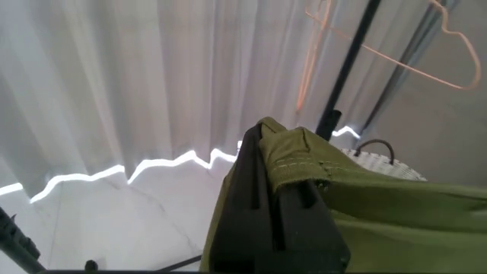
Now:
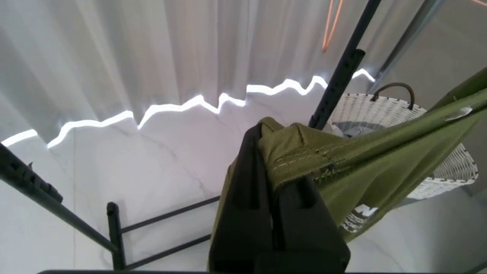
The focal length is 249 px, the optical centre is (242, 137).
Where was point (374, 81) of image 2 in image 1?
[358, 137]
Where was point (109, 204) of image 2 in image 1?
[88, 262]
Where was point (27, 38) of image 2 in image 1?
[33, 96]
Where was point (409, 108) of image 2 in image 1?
[390, 163]
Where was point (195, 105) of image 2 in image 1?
[188, 160]
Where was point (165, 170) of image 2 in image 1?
[152, 227]
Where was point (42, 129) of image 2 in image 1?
[29, 183]
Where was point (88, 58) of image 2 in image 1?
[87, 114]
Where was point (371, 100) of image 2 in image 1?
[354, 155]
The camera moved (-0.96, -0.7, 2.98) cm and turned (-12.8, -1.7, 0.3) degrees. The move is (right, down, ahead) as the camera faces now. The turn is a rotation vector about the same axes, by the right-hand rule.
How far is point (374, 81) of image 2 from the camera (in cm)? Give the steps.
In image 1: (358, 137)
Lens distortion: small
Without the rotation = (358, 137) rotated by (12.8, 1.7, -0.3) degrees = (370, 79)
Shift in x = 370 - 374 = -4 px, too small to triangulate
Depth ≈ 166.4 cm
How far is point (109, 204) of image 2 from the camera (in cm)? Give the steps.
In image 1: (88, 262)
Lens distortion: small
Without the rotation = (88, 262) rotated by (12.8, 1.7, -0.3) degrees = (110, 198)
Shift in y = 198 - 204 = -6 px, too small to triangulate
Depth ≈ 101.7 cm
